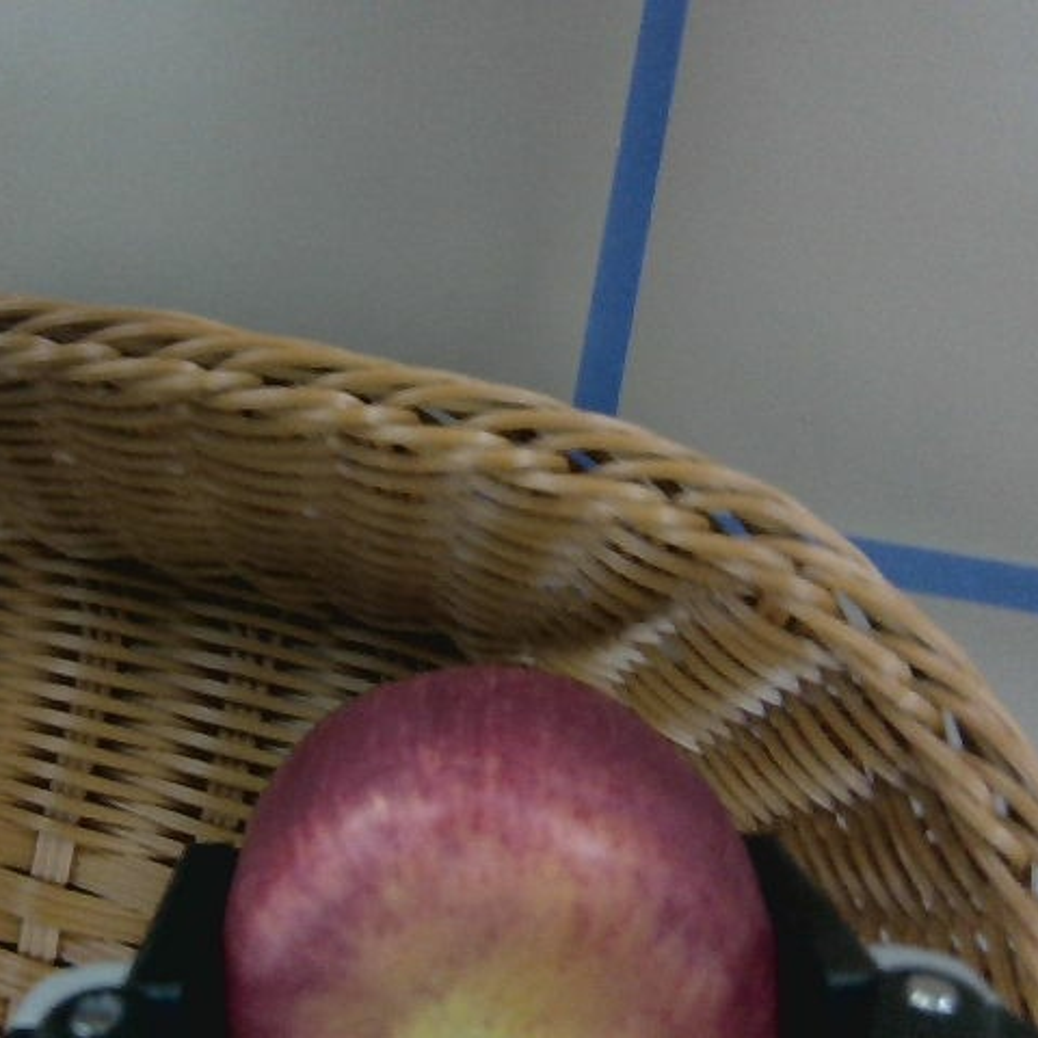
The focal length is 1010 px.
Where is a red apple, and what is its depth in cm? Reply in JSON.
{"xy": [481, 855], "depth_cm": 12.3}
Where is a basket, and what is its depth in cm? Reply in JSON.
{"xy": [55, 561], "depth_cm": 22.2}
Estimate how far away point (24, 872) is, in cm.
21.9
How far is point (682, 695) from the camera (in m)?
0.195
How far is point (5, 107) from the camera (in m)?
0.246
